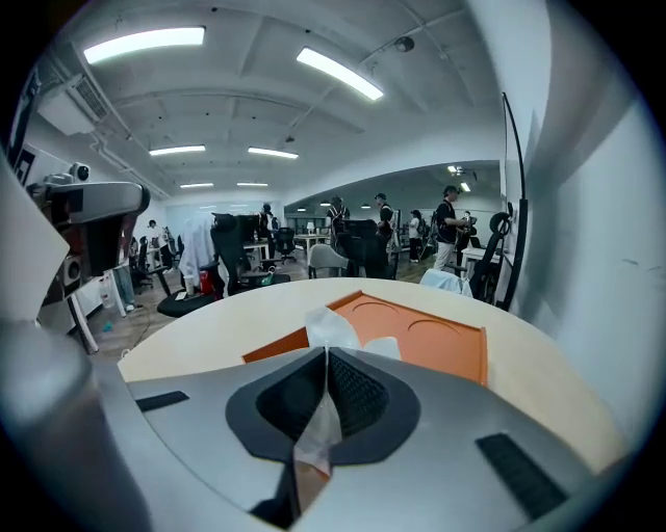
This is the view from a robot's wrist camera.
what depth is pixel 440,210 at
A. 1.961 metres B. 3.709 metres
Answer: A
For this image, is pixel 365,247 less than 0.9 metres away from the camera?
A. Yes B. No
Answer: B
